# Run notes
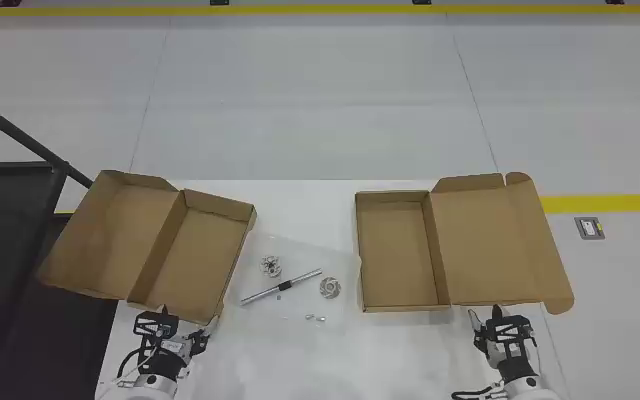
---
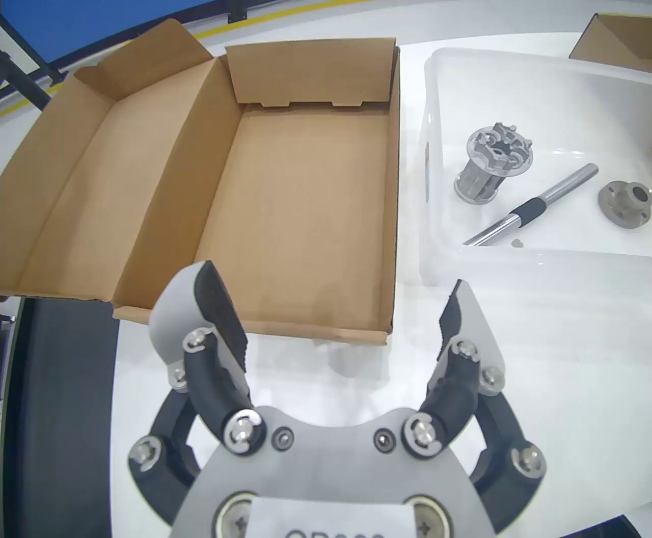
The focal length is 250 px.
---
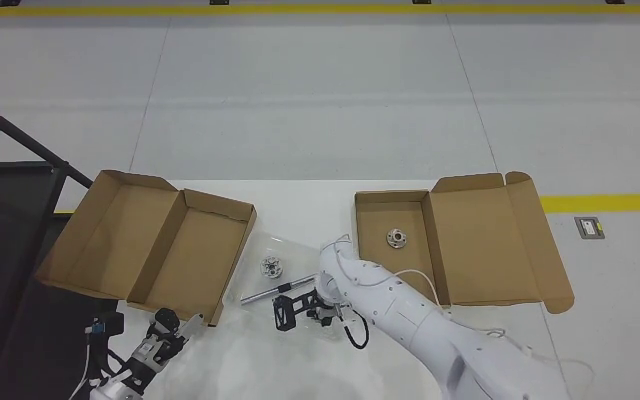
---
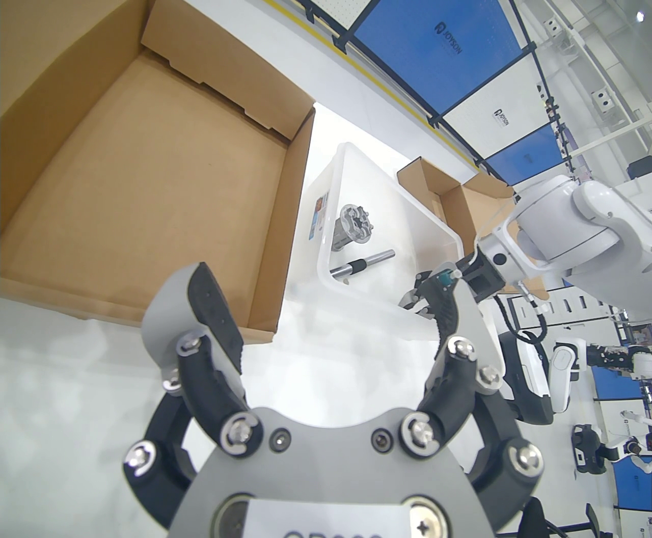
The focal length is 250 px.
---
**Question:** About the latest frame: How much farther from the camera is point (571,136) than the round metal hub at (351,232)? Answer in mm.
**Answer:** 2649

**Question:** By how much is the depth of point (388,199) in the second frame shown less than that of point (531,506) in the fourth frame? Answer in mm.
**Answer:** 785

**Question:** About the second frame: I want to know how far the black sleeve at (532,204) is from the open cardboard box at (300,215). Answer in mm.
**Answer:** 230

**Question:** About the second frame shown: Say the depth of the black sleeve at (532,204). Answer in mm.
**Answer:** 221

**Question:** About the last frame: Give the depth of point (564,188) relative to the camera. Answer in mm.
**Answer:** 247

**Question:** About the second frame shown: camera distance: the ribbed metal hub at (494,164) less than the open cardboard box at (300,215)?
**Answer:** yep

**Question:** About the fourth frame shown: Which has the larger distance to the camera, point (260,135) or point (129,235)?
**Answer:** point (260,135)

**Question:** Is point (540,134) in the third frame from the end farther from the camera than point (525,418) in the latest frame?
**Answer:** nope

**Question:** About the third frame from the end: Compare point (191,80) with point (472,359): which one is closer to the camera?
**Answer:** point (472,359)

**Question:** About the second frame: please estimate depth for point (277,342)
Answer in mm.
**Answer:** 238

